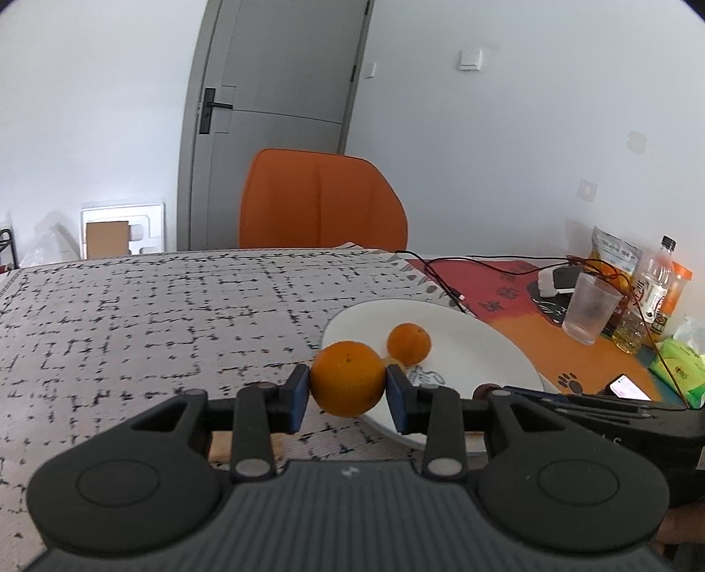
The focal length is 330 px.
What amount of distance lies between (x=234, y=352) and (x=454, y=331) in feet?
0.741

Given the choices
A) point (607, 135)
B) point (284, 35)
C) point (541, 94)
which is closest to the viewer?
point (607, 135)

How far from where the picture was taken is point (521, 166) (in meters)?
0.823

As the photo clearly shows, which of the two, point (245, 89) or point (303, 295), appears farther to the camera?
point (245, 89)

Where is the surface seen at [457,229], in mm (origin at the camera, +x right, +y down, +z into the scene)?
(376, -226, 1094)

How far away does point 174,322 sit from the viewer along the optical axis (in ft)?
0.975

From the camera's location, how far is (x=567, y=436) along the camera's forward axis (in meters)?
0.060

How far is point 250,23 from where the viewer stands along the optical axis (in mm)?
1136

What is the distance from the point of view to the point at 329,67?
1.443 meters

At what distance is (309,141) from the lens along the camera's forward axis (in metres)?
1.612

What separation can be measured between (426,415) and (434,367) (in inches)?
8.92

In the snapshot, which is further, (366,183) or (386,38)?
(386,38)

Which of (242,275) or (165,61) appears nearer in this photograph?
(242,275)

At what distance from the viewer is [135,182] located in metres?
1.284

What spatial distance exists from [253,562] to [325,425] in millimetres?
204

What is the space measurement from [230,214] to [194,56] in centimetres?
87.0

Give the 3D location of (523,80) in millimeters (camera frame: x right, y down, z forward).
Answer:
(534, -656, 744)

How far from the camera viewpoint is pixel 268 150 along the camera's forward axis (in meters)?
0.712

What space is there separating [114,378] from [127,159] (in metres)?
1.508

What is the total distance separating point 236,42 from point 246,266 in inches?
56.36

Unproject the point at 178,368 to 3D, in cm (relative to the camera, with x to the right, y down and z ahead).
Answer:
(-14.5, 6.3, 24.5)

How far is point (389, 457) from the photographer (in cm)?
21.2

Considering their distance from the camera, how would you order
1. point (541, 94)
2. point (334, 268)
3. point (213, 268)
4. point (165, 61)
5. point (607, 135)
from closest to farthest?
1. point (213, 268)
2. point (334, 268)
3. point (607, 135)
4. point (541, 94)
5. point (165, 61)
